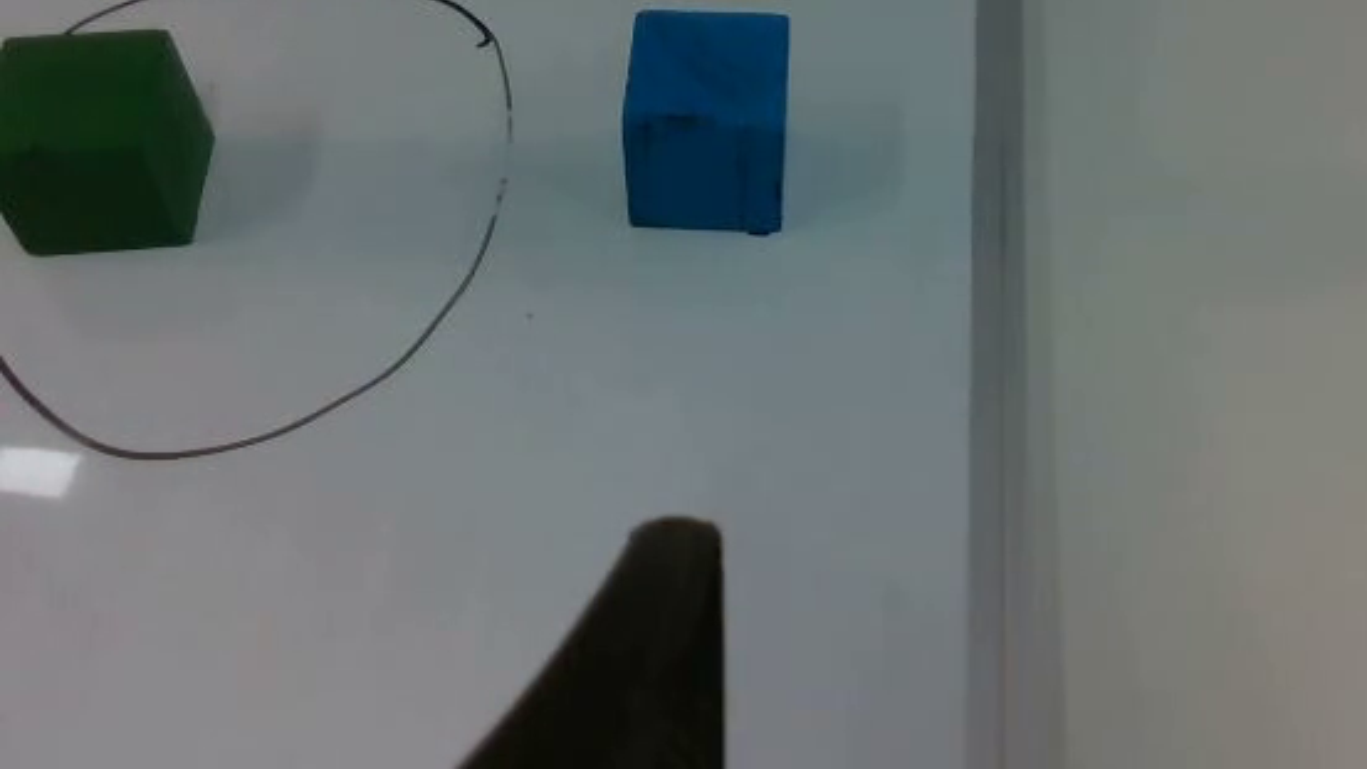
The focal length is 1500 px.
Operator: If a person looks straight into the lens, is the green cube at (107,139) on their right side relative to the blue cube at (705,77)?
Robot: yes
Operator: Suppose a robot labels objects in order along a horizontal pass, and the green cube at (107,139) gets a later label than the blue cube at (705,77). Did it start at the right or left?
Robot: right
